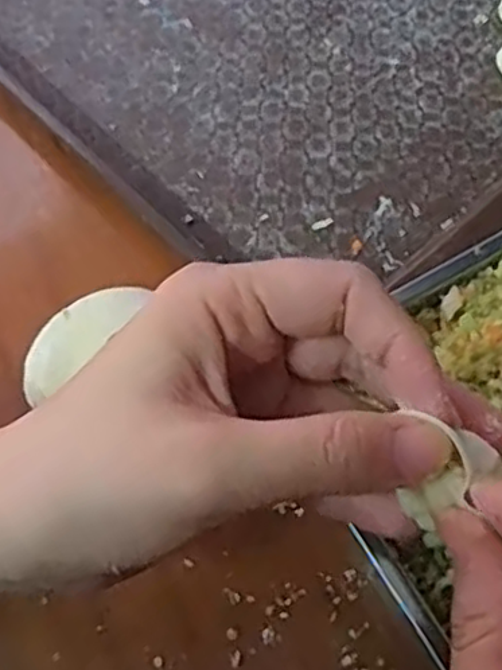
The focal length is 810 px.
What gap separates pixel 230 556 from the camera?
0.953ft

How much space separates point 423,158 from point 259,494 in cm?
22.0

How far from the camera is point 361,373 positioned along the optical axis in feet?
0.775

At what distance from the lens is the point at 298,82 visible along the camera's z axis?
1.271 feet

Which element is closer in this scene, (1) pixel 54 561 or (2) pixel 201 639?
(1) pixel 54 561

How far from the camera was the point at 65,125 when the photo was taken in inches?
14.83

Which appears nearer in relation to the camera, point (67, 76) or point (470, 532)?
point (470, 532)

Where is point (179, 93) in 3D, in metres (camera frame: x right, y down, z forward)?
(-0.034, -0.117, 0.388)

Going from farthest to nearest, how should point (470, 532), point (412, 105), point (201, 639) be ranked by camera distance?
1. point (412, 105)
2. point (201, 639)
3. point (470, 532)

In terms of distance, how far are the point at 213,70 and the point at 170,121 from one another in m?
0.037

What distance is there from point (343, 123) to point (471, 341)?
0.152 meters

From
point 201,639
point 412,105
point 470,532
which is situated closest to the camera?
point 470,532

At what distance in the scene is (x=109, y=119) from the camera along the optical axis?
15.03 inches

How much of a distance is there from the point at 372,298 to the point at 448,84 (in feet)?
0.709

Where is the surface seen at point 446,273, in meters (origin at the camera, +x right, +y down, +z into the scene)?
(0.072, -0.023, 0.296)

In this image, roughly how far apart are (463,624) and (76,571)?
0.095m

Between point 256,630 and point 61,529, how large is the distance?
0.101 m

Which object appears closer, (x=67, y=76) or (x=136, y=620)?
(x=136, y=620)

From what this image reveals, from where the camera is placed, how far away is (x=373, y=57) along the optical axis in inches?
15.58

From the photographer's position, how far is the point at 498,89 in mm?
385

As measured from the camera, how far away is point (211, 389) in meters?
0.215

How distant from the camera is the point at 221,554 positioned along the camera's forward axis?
291 millimetres

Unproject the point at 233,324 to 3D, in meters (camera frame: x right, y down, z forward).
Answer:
(-0.004, -0.003, 0.218)
